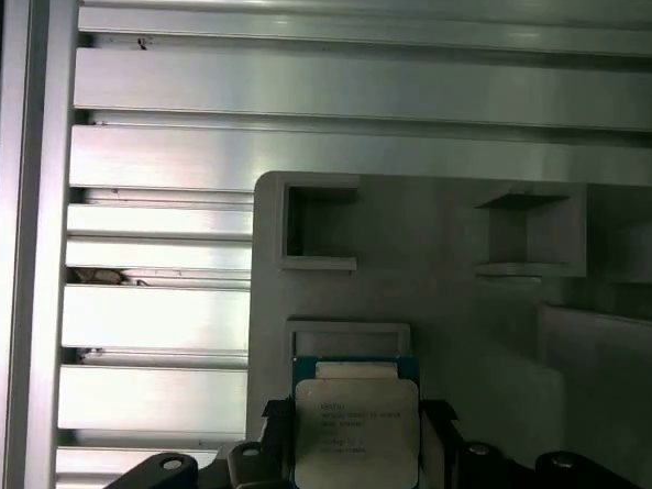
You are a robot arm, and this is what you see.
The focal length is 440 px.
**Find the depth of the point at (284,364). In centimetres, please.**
20.4 centimetres.

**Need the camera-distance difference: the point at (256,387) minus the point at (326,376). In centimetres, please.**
6.0 centimetres.

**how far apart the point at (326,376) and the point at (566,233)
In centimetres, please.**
11.6 centimetres.

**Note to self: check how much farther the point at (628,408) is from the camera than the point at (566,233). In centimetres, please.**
3.1 centimetres.

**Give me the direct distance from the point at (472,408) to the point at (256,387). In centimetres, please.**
10.5 centimetres.

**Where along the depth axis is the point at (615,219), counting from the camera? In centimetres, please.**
21.4 centimetres.

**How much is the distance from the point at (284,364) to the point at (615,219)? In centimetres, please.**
17.9 centimetres.

